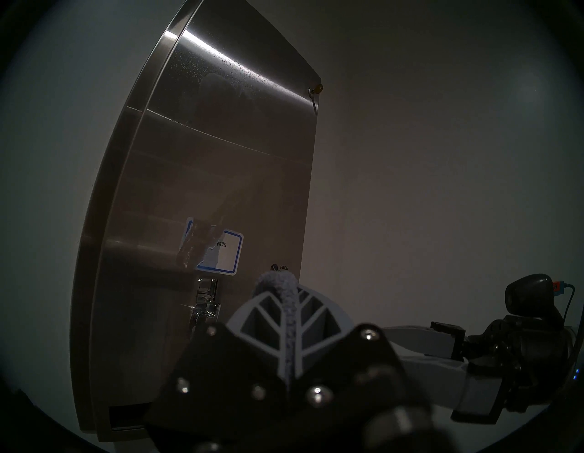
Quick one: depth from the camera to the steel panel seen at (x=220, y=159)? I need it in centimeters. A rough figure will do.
roughly 29 cm
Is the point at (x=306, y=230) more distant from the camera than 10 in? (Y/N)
Y
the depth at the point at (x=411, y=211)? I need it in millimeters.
roughly 555 mm
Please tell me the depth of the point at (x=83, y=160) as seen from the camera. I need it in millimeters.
roughly 207 mm
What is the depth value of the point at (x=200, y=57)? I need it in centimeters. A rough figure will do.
roughly 26 cm
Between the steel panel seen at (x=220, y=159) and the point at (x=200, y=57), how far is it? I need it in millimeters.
roughly 141 mm
